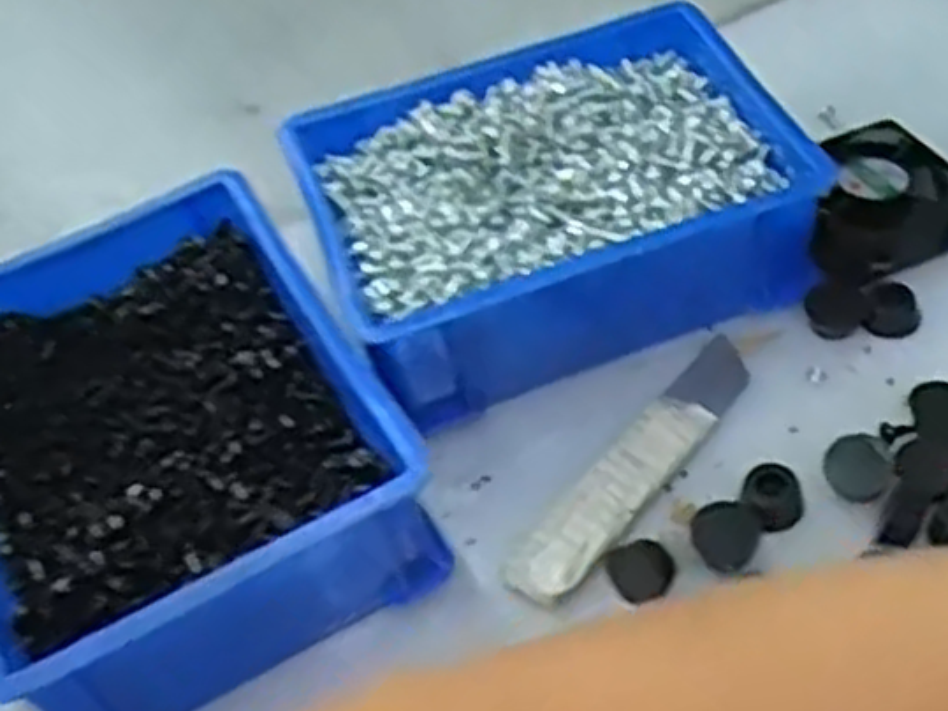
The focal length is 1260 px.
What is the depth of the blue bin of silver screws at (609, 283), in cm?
53.7
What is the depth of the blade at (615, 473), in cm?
47.3
